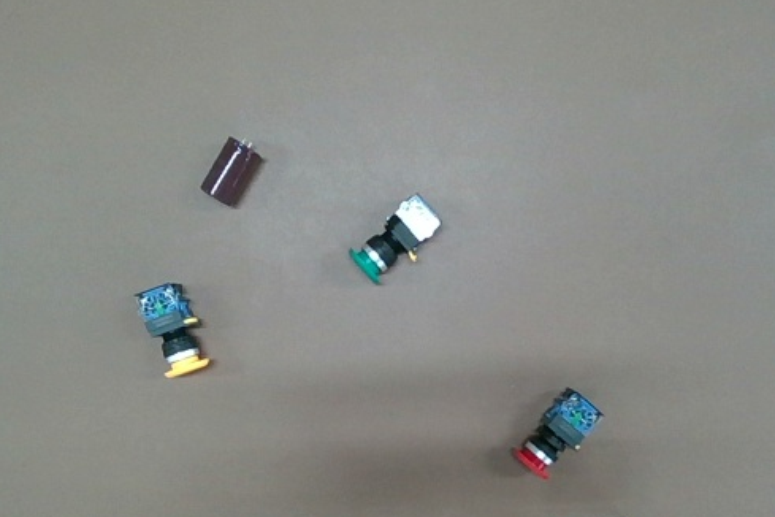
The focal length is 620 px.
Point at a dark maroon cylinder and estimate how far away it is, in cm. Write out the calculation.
Pixel: (238, 162)
Opposite edges: (216, 199), (249, 143)
Size in the image = √((249 − 216)² + (199 − 143)²) = 65 px
Physical size ≈ 5.5 cm
Distance = focal length × physical size / size in the image = 620 × 5.5 / 65 = 52.5 cm
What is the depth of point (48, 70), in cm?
53.1
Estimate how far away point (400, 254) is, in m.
0.544
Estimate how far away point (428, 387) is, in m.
0.559
